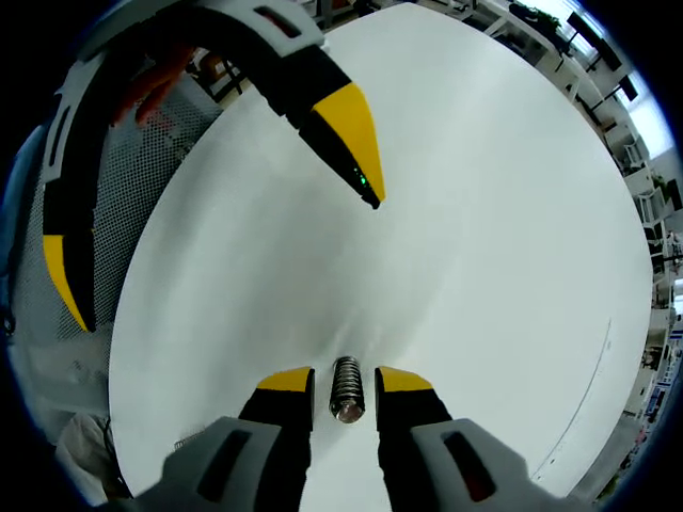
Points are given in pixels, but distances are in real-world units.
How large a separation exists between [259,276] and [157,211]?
0.414ft

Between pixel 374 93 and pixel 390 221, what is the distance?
0.426 feet

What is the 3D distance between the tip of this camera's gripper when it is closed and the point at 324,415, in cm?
5.1

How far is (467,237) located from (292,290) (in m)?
0.131

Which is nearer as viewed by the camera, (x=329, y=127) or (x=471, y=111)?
(x=329, y=127)

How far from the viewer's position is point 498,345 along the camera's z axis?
0.141 m

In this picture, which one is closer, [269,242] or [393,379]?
[393,379]

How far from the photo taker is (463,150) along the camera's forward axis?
159 millimetres

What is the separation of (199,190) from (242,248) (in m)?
0.070

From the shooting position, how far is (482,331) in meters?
0.143

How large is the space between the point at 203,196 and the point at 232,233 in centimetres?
4.6

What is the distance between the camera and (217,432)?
4.5 centimetres

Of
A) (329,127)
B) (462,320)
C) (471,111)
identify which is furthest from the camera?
(471,111)

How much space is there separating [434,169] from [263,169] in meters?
0.133

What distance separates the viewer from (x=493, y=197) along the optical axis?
0.155 meters

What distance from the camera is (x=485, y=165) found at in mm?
158

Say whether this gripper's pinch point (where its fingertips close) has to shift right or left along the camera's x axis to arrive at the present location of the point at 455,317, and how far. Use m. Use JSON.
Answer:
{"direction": "right", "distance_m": 0.073}

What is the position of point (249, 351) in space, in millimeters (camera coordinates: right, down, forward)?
(-67, 61, 138)

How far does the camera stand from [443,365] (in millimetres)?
139

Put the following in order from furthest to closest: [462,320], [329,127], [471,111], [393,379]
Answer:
[471,111], [462,320], [393,379], [329,127]

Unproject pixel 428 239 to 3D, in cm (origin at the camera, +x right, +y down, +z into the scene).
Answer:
(5.8, -1.7, 14.9)

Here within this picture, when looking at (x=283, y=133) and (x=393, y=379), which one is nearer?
(x=393, y=379)

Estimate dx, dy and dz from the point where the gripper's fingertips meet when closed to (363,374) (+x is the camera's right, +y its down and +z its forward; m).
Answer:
(0.008, 0.013, 0.012)

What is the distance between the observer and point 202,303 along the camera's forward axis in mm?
140

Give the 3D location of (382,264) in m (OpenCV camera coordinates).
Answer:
(0.024, 0.000, 0.147)

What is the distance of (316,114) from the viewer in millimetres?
65

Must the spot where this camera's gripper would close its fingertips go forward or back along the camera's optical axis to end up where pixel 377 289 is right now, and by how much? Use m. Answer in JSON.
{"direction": "forward", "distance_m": 0.019}
